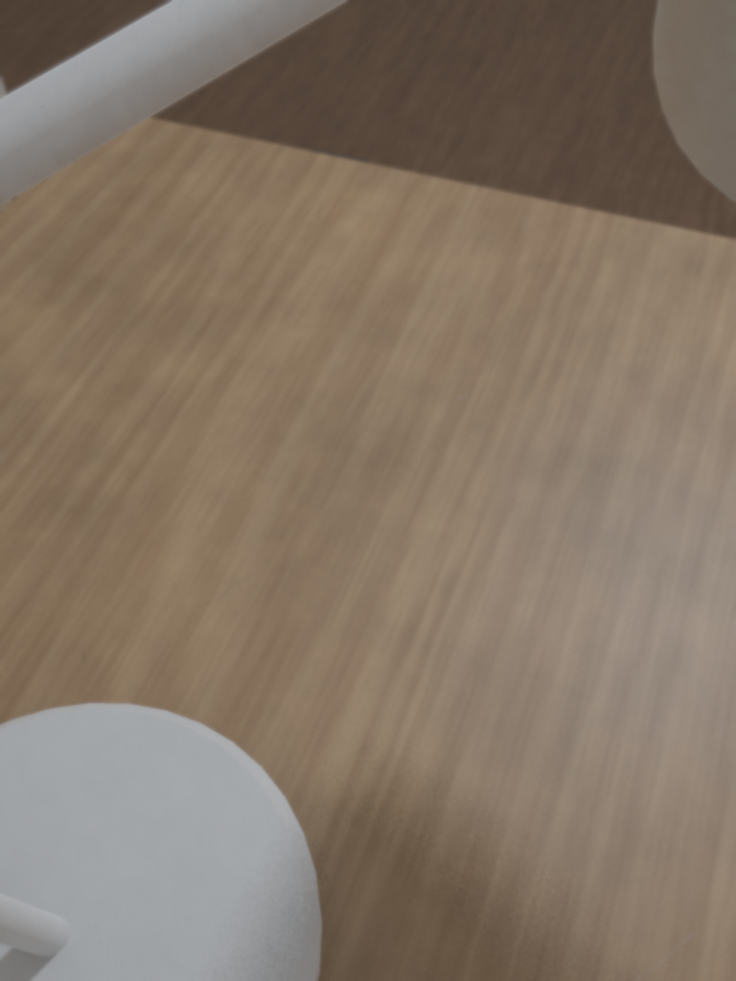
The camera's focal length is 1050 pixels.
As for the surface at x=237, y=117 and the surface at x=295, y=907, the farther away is the surface at x=237, y=117.
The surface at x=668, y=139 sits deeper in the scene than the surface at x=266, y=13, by 183 centimeters.
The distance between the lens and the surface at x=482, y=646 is 41 centimeters.
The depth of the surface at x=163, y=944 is 32 centimeters.
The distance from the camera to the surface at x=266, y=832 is 34 centimeters.
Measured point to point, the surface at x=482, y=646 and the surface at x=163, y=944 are 16 centimeters apart.
